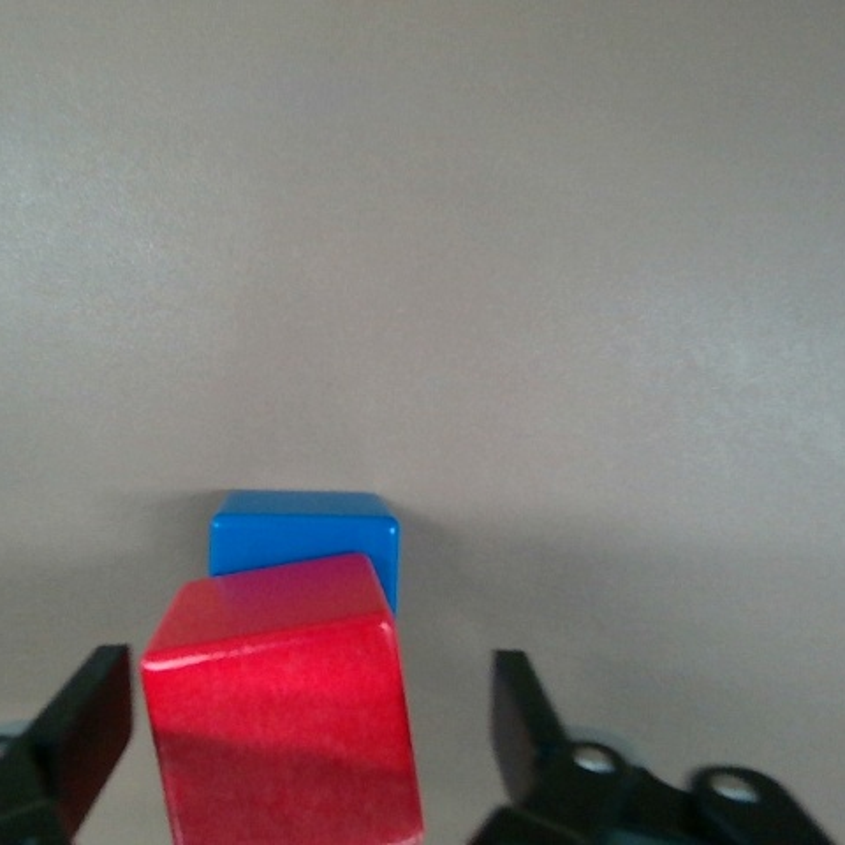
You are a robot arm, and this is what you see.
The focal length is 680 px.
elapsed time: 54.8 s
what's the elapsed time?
54.8 s

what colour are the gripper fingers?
black

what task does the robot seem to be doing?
picking up or stacking blocks

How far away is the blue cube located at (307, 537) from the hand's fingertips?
0.034 m

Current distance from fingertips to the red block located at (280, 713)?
0.035 m

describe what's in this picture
An open black gripper is around a red block, with a blue block just behind it on a plain grey surface.

